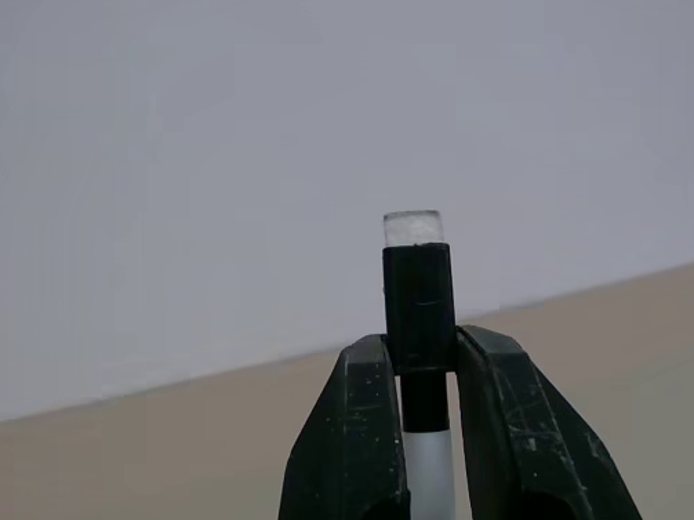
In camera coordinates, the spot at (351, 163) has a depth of 521 millimetres.
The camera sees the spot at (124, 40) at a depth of 452 millimetres.
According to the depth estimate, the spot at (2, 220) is 458 millimetres from the camera.
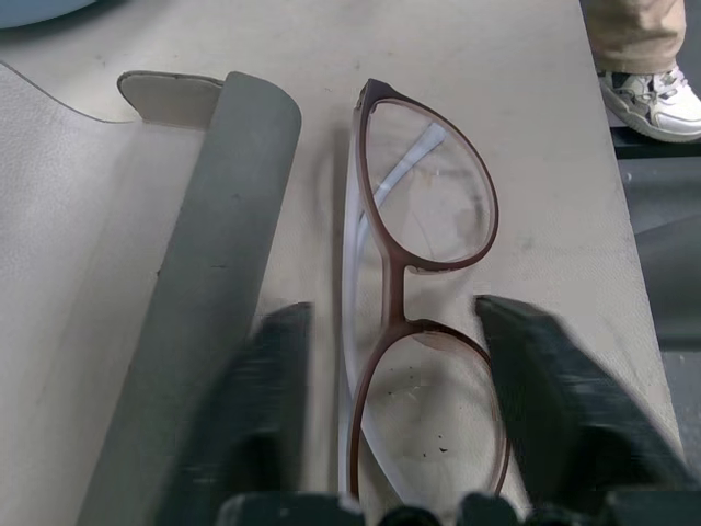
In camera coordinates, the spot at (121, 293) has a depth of 132 millimetres.
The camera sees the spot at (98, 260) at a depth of 135 millimetres.
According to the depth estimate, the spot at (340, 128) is 146 millimetres from the camera.
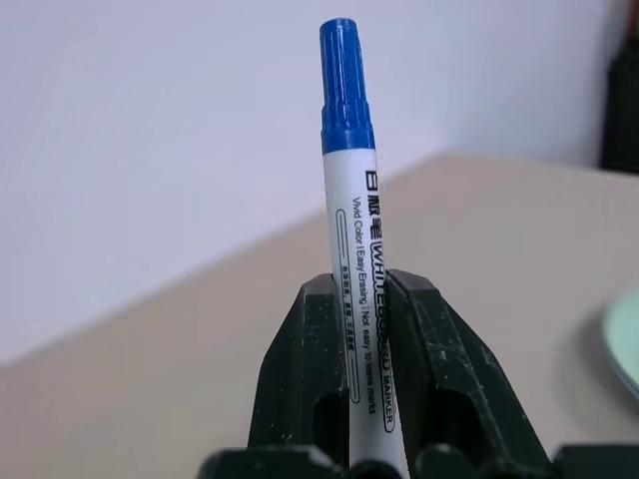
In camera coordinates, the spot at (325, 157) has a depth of 95 millimetres.
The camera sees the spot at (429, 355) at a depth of 65 millimetres.
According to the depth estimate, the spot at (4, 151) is 393 millimetres from the camera.
